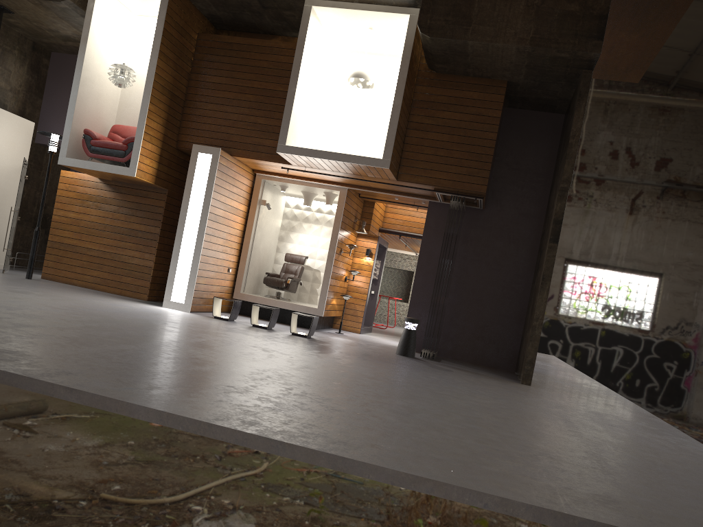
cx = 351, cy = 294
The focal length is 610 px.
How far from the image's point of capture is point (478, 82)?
10709mm

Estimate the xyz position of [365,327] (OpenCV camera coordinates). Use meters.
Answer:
(0.34, 0.81, 14.55)

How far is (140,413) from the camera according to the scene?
393cm

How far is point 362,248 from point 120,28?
6.69 metres

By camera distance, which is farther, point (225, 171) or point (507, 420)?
point (225, 171)

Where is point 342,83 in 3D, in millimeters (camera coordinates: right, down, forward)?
(-170, -4173, 12047)

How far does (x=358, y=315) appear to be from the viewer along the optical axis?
14.1 meters

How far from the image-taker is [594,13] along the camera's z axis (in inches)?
353

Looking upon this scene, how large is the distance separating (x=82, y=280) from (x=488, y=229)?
26.9 ft

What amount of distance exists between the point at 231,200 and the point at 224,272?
4.75ft

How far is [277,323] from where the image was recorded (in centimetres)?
1256

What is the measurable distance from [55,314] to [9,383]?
11.8 feet

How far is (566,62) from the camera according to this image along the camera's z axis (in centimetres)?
943

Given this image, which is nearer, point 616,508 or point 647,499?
point 616,508

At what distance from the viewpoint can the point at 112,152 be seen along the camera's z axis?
11060mm

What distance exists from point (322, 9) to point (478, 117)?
3.29m

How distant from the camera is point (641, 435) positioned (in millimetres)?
6766

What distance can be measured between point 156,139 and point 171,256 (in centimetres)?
216

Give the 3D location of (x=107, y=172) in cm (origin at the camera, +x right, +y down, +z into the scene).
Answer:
(-439, -218, 1094)

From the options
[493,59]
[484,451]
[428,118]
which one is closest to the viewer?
[484,451]

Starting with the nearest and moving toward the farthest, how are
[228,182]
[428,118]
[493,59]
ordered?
[493,59] → [428,118] → [228,182]

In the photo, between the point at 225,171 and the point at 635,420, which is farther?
the point at 225,171

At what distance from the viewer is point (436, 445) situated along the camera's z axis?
4.39 m
